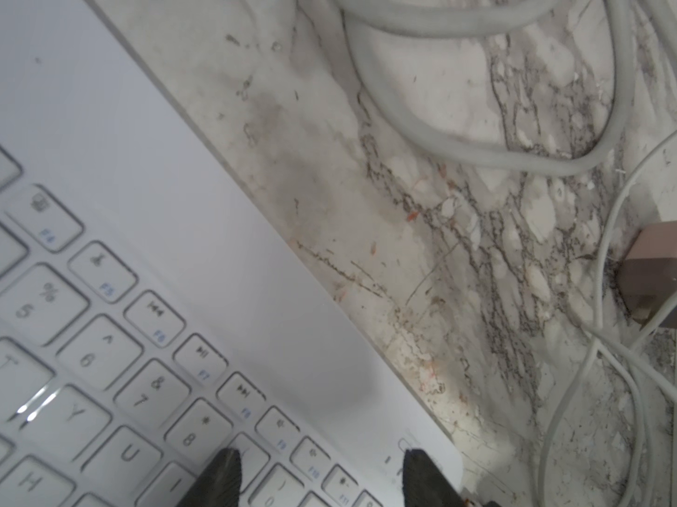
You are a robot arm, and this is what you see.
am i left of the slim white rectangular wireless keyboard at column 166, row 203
no
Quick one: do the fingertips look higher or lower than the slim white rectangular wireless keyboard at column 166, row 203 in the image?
lower
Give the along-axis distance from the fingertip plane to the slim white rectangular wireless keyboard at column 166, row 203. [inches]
roughly 0.9 in
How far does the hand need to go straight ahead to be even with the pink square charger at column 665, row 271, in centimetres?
roughly 9.1 cm
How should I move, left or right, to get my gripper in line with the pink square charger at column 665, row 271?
right
